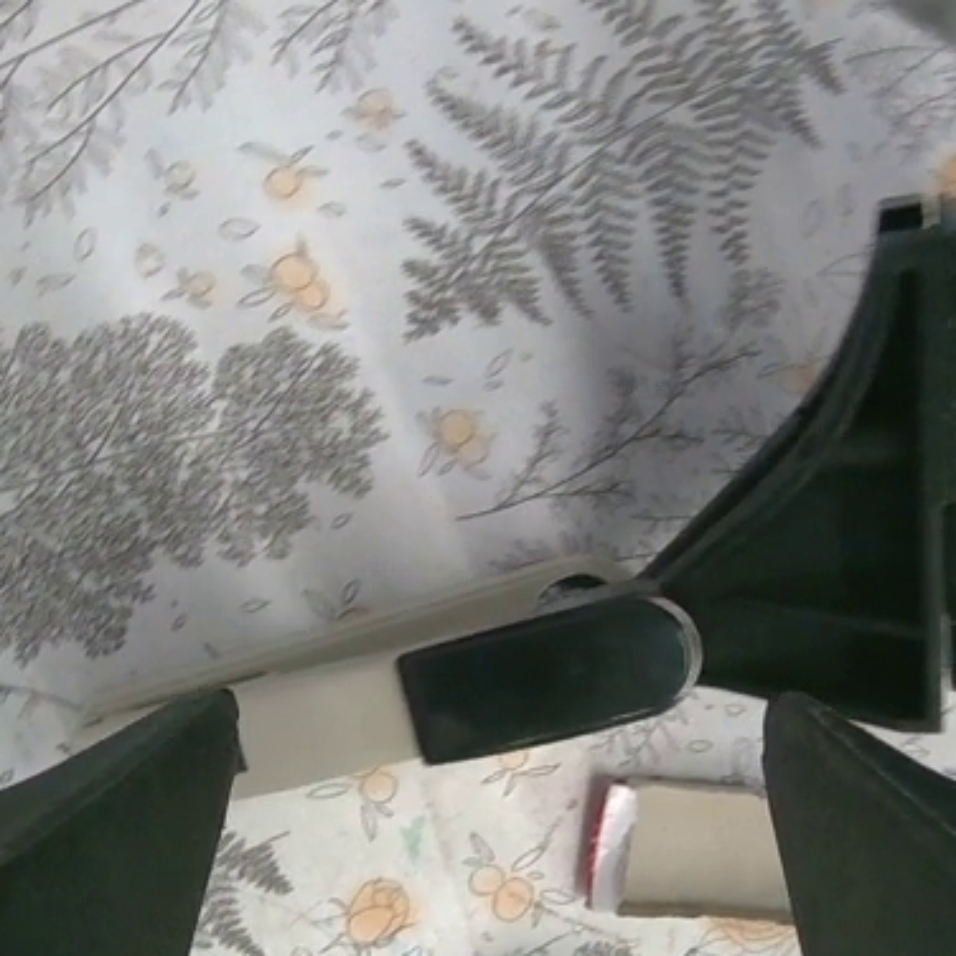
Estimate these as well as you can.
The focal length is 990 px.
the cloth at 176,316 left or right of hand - left
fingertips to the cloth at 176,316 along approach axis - 0.14 m
